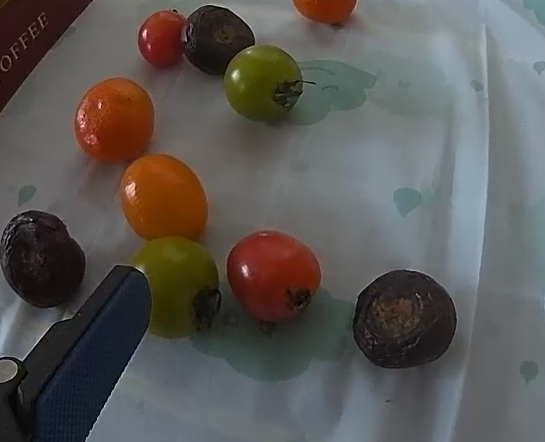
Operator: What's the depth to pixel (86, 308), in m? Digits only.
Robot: 0.10
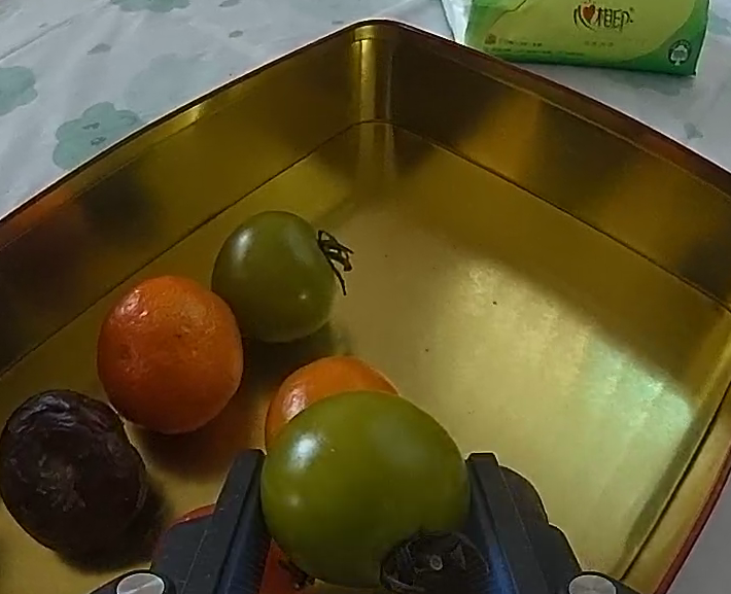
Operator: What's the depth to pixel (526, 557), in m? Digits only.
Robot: 0.09
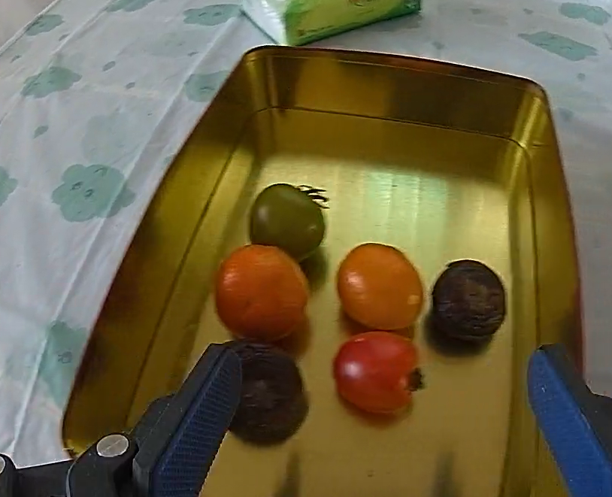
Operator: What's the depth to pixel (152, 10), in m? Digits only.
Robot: 0.41
